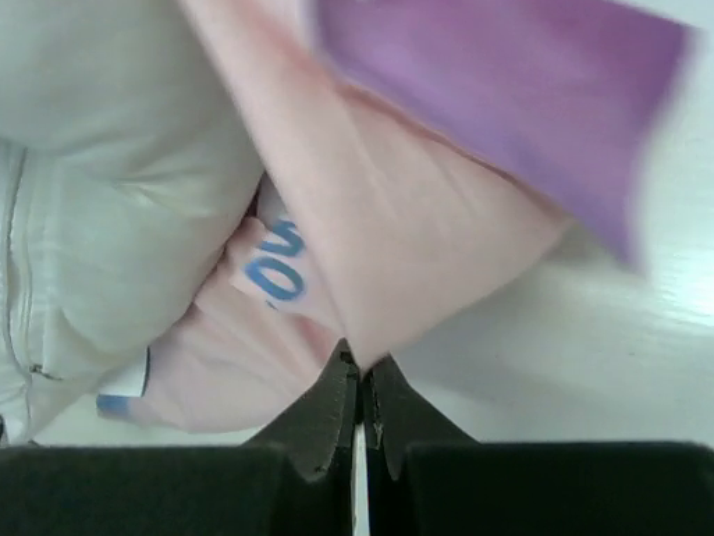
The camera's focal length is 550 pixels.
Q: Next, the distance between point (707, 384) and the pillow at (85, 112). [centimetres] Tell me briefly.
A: 26.8 cm
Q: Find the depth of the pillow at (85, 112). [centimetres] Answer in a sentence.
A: The pillow at (85, 112) sits about 20.0 cm away.
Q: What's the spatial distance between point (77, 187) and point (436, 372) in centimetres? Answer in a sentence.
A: I'd say 19.3 cm.
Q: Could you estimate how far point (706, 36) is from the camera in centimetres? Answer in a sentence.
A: It's about 23.8 cm away.
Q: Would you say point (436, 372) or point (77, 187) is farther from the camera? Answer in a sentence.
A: My answer is point (436, 372).
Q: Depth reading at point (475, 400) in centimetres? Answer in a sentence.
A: Point (475, 400) sits about 27.7 cm away.
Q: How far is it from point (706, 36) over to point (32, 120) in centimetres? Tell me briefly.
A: Just about 27.9 cm.
